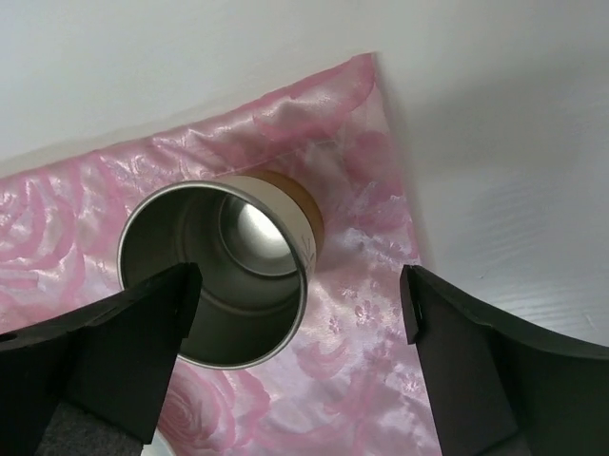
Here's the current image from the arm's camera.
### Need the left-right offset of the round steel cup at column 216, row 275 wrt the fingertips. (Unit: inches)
left: 1.7 in

